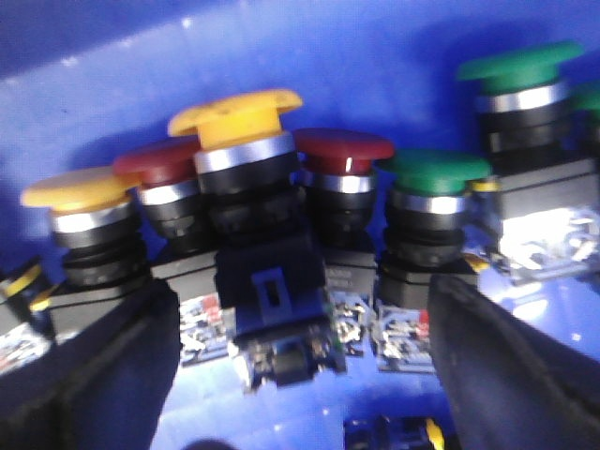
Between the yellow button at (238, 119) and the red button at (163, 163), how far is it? ~0.034 m
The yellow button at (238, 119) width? ~0.013 m
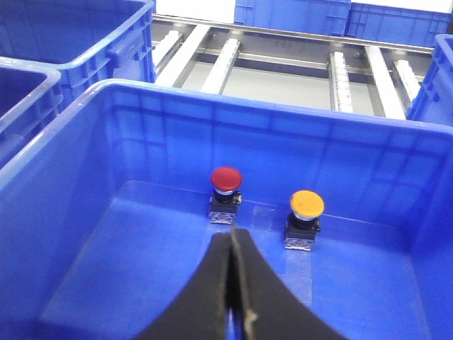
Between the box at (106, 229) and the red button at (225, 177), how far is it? ~0.170 m
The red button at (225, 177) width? ~0.037 m
